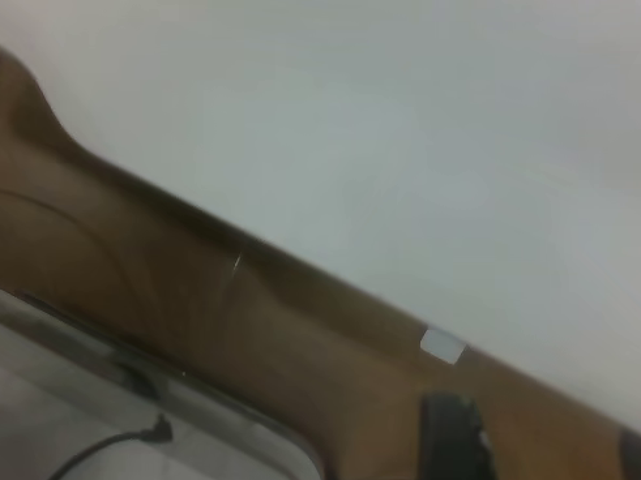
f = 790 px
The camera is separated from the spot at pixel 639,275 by 13.8 in.
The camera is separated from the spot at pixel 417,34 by 14.2 in.
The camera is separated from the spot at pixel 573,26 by 14.1 in.
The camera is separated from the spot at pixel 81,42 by 14.5 in.
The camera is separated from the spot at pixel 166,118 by 14.3 in.
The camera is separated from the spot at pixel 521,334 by 13.8 in.
